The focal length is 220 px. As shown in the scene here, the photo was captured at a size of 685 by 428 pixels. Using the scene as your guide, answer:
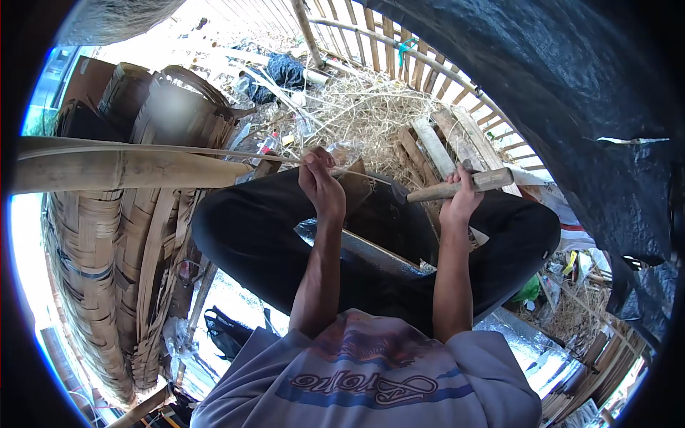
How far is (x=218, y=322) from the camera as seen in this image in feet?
2.086

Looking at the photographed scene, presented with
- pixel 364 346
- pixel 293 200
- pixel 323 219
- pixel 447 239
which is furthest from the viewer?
pixel 293 200

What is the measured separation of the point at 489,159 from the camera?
786mm

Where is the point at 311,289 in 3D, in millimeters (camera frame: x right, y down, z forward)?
(-62, 128, 333)

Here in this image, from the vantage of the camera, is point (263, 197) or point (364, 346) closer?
point (364, 346)

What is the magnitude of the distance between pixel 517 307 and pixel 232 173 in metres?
1.595

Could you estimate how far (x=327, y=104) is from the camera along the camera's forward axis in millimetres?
1148

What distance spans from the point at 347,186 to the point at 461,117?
60.9 cm

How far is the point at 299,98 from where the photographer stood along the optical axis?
1.176m

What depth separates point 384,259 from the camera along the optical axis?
1.885 ft

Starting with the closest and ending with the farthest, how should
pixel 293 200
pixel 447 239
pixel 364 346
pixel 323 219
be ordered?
pixel 364 346
pixel 323 219
pixel 447 239
pixel 293 200

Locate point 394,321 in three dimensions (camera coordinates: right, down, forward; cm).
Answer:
(7.4, 19.0, 33.3)

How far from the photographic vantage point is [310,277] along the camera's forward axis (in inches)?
13.43

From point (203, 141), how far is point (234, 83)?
1.086 m

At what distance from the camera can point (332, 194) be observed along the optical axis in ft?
1.056

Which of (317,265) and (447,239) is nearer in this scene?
(317,265)

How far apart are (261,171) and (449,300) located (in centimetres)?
58.8

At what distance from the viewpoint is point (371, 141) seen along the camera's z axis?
1025 millimetres

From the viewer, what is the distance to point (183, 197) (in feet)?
1.587

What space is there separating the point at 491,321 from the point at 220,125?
1005mm

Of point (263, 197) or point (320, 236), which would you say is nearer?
point (320, 236)

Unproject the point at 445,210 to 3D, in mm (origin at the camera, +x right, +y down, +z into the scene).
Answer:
(182, 1, 393)

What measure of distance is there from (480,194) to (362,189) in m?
0.411
